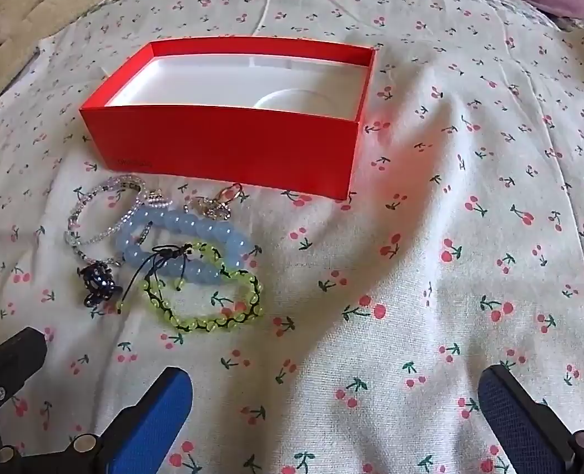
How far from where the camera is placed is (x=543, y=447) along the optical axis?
5.3 centimetres

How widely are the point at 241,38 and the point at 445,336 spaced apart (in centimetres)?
23.5

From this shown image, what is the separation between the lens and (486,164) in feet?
0.688

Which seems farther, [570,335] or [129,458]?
[570,335]

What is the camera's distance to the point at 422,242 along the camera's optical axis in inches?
6.57

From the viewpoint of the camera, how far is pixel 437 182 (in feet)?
0.611

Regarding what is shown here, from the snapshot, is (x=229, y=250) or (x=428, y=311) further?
(x=229, y=250)

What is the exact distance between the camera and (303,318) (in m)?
0.161

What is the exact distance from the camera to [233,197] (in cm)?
20.3

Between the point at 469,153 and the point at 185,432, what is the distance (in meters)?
0.243

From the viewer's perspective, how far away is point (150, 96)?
0.219m

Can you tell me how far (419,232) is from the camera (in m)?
0.169

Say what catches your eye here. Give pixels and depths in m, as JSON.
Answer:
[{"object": "bedspread", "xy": [529, 225], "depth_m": 0.181}]

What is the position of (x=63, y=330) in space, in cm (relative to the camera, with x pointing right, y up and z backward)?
(-13.5, -4.9, -16.1)

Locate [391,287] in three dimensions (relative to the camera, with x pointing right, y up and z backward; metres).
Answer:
(0.046, -0.023, -0.153)

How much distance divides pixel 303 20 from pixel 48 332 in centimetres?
37.6

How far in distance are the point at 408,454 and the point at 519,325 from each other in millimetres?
90

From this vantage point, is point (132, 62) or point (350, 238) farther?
point (132, 62)
